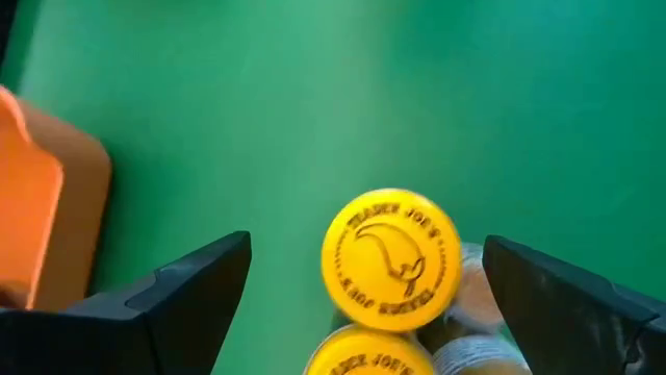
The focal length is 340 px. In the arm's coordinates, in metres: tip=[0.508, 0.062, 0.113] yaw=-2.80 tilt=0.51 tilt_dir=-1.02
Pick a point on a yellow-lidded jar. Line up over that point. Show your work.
Yellow-lidded jar: pixel (392, 259)
Spot straight below the gripper: (368, 249)
Gap right in the image ≈ 0.008 m
Gap up in the image ≈ -0.004 m
Image right, in the arm's axes = (cos(yaw), sin(yaw)) = (cos(-2.80), sin(-2.80)) = (-0.942, -0.335)
Image up, in the arm's axes = (-sin(yaw), cos(yaw)) = (0.335, -0.942)
Move = gap right × image right + gap up × image up = 0.008 × (-0.942, -0.335) + (-0.004) × (0.335, -0.942) = (-0.009, 0.001) m
Goal = tip + move = (0.508, 0.062) + (-0.009, 0.001) = (0.499, 0.063) m
Distance to move = √((-0.009)² + 0.001²) = 0.009 m
Lined up before moving (within 0.02 m)? 0.009 < 0.02, so yes
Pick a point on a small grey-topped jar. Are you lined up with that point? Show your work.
Small grey-topped jar: pixel (474, 353)
Spot straight below the gripper: (368, 249)
Gap right in the image ≈ 0.045 m
Gap up in the image ≈ -0.047 m
Image right, in the arm's axes = (cos(yaw), sin(yaw)) = (cos(-2.80), sin(-2.80)) = (-0.942, -0.335)
Image up, in the arm's axes = (-sin(yaw), cos(yaw)) = (0.335, -0.942)
Move = gap right × image right + gap up × image up = 0.045 × (-0.942, -0.335) + (-0.047) × (0.335, -0.942) = (-0.058, 0.029) m
Goal = tip + move = (0.508, 0.062) + (-0.058, 0.029) = (0.450, 0.091) m
Distance to move = √((-0.058)² + 0.029²) = 0.065 m
Lined up (within 0.02 m)? 0.065 ≥ 0.02, so no
